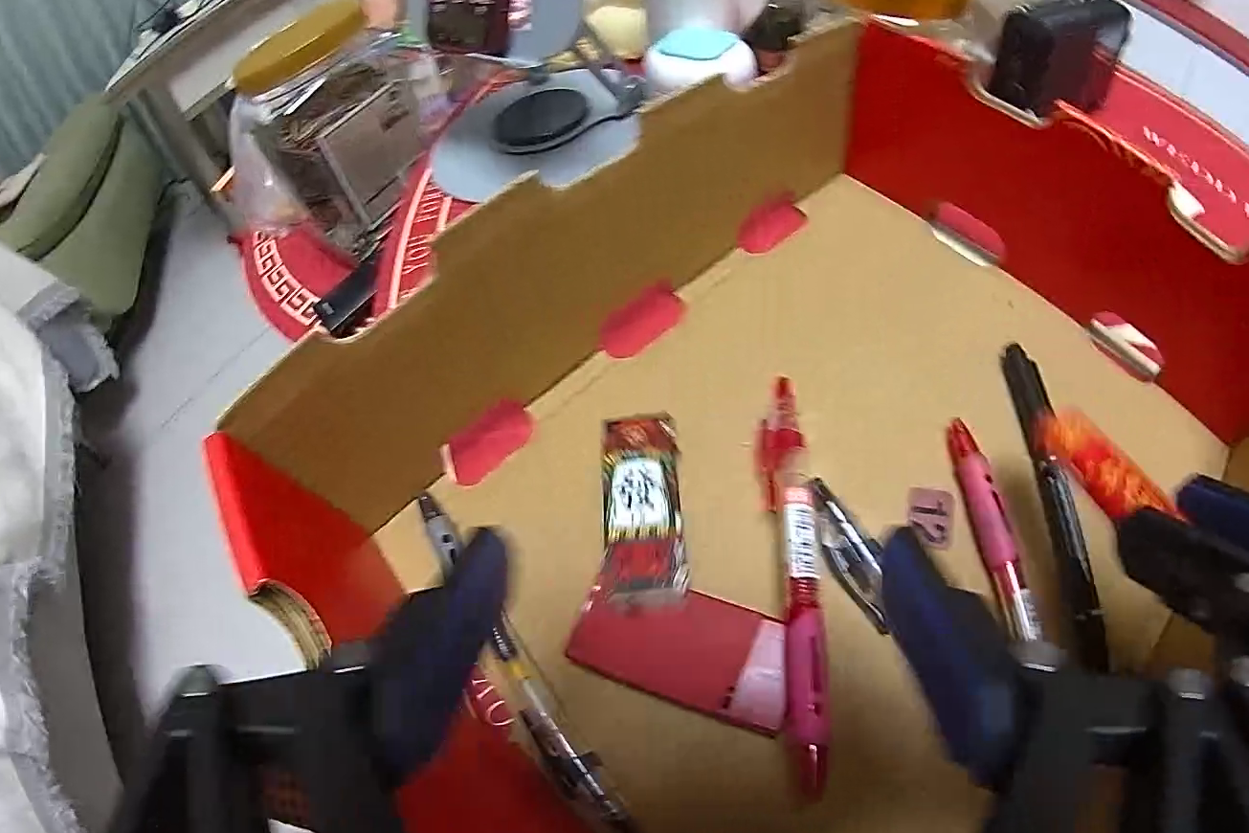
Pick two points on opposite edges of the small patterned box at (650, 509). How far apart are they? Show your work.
Actual size: about 2.4 cm
Edge pixels: (603, 514), (681, 507)
Size in pixels = sqrt((681 - 603)^2 + (514 - 507)^2) = 78 px
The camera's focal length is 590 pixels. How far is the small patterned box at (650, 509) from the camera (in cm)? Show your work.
Depth = focal length * actual size / size in pixels = 590 * 2.4 / 78 = 18.2 cm
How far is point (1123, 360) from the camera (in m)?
0.210
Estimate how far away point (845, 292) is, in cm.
24.3
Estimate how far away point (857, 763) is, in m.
0.144
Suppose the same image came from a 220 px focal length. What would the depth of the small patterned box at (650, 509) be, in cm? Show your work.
Depth = focal length * actual size / size in pixels = 220 * 2.4 / 78 = 6.8 cm
